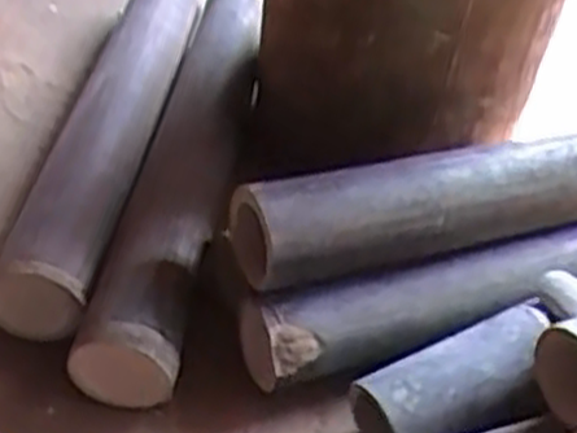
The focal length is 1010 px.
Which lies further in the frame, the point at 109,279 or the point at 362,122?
the point at 362,122

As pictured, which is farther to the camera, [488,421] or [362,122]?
[362,122]

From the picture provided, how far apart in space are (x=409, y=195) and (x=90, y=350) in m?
0.249

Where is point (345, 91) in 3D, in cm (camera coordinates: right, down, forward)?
(5.1, -11.2, 90.1)

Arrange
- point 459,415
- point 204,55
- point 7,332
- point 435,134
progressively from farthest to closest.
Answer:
point 204,55 > point 435,134 > point 7,332 > point 459,415

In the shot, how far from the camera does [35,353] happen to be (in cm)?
75.4

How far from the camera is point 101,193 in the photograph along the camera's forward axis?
2.669 feet

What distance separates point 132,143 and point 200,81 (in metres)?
0.145

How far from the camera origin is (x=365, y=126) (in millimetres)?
920

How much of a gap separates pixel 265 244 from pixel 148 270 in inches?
3.57

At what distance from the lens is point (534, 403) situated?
0.693m

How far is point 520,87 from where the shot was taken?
83.7 cm

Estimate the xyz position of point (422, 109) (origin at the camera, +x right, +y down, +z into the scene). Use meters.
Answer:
(0.114, -0.092, 0.866)

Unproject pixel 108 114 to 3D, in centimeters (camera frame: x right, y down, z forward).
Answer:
(-15.5, -8.8, 87.1)

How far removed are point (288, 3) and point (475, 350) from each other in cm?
32.9

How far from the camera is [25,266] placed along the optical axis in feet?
2.387

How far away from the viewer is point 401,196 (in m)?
0.719

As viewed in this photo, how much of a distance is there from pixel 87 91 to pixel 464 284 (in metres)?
0.381

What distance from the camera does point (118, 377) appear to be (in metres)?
0.702

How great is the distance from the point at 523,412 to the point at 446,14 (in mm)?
293

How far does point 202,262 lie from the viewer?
0.830 metres

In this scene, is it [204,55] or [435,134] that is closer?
[435,134]

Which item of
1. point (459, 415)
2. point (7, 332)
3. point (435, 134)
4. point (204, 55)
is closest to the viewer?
point (459, 415)
